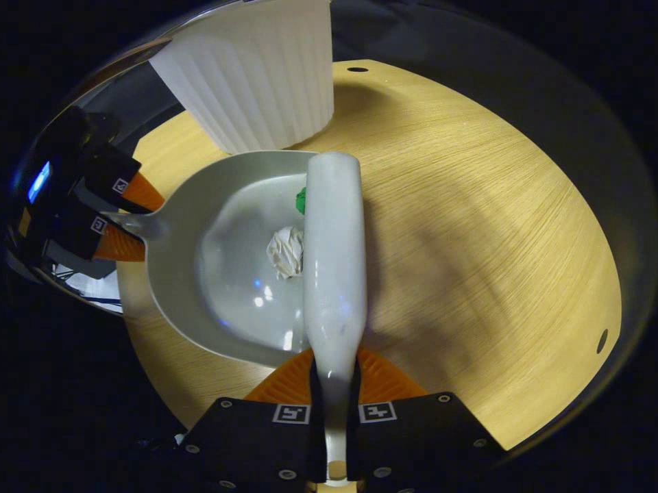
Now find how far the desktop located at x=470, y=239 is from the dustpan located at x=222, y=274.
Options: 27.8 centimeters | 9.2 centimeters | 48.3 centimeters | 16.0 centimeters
27.8 centimeters
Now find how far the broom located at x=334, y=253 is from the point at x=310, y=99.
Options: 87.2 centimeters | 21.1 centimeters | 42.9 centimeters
21.1 centimeters
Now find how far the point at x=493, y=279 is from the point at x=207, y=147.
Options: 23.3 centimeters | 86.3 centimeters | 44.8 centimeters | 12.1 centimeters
44.8 centimeters
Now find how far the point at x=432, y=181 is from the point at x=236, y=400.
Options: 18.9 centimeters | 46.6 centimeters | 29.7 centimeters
29.7 centimeters
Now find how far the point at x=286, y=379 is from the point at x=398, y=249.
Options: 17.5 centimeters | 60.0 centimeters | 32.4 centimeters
17.5 centimeters
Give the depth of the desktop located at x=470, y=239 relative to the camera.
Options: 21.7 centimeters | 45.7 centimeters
21.7 centimeters
